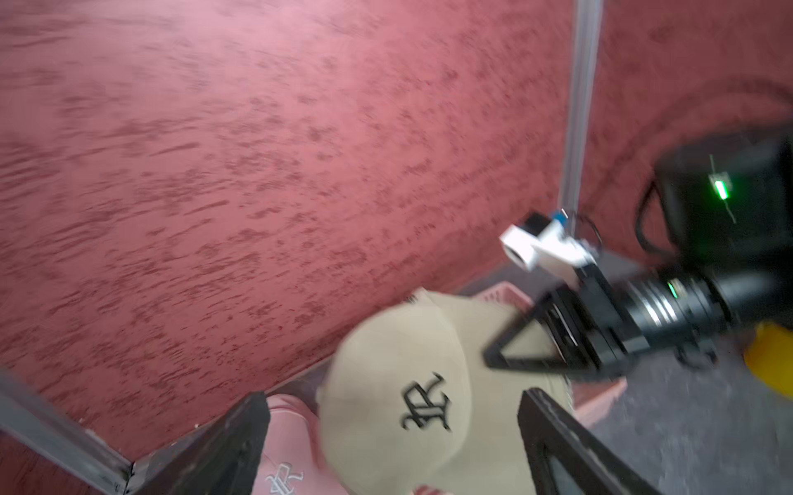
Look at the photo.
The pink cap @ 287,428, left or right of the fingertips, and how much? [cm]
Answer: left: 16.4 cm
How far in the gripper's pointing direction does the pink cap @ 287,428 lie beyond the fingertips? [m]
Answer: about 0.203 m
